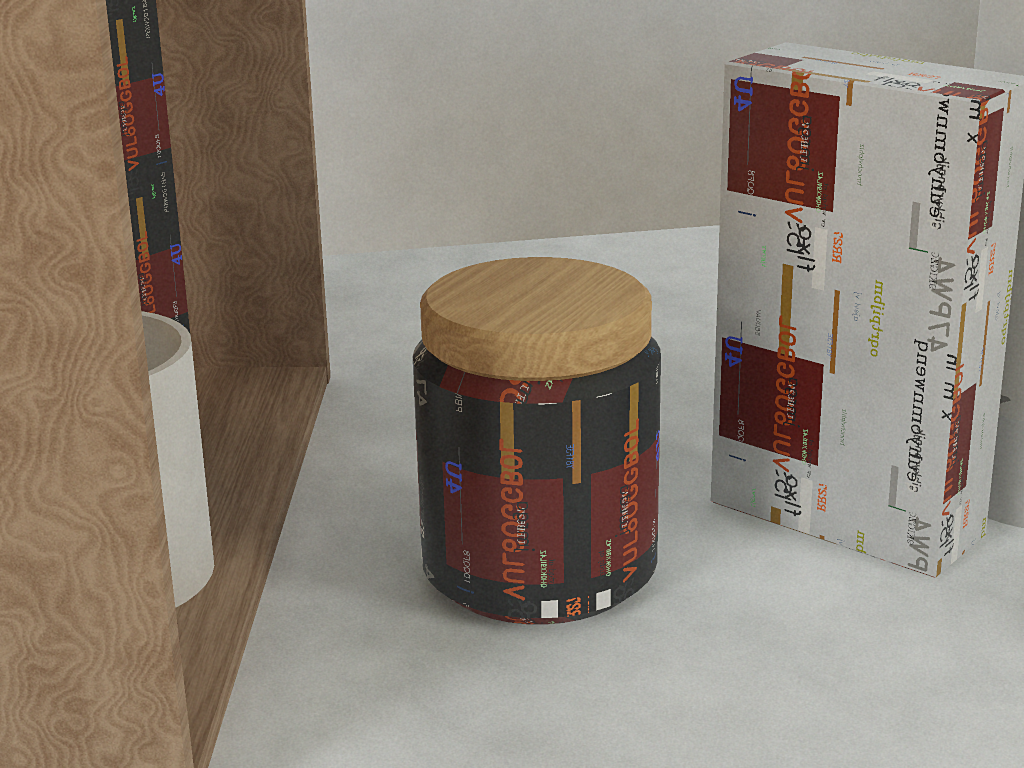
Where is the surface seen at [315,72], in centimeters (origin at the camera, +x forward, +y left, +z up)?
(104.4, 12.2, 19.4)

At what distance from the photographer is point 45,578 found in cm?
41.3

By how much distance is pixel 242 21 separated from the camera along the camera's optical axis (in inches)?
25.47

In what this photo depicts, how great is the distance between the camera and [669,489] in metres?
0.613

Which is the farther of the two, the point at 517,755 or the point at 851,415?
the point at 851,415

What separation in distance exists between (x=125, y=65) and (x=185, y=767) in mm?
238

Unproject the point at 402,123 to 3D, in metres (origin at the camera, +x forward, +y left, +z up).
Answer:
(1.067, 0.070, 0.166)

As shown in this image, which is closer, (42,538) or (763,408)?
(42,538)

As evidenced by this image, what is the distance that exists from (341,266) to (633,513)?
35.9cm

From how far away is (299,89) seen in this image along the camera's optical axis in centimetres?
65.7

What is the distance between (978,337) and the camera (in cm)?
52.8

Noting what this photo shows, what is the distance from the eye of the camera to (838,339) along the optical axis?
54.5cm

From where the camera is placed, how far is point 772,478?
0.581 meters

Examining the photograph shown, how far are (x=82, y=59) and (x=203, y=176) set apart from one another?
0.313 m

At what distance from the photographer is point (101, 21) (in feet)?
1.181

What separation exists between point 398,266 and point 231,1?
22.2 centimetres

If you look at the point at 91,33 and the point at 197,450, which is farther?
the point at 197,450
